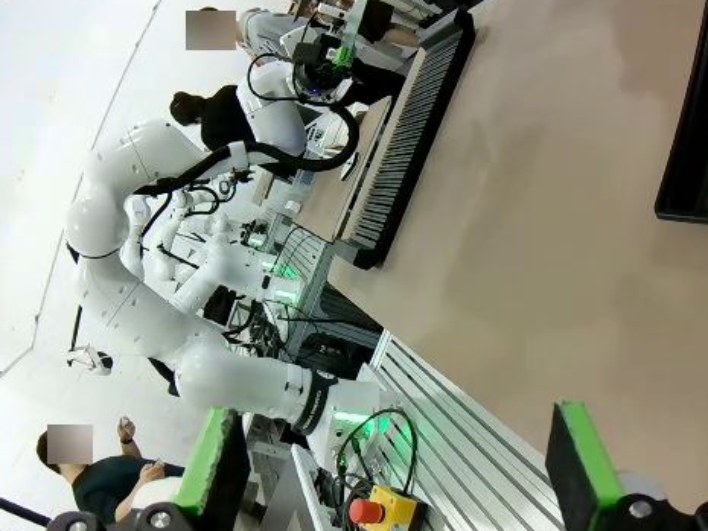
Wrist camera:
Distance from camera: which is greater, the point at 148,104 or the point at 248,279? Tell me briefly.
It would be the point at 148,104.
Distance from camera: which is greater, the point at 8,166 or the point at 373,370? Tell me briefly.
It would be the point at 8,166.
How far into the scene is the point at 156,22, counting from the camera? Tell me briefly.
4.51 metres.
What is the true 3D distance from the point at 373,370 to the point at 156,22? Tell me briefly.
~4.57 metres
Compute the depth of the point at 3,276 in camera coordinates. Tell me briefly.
Close to 4.63 metres.
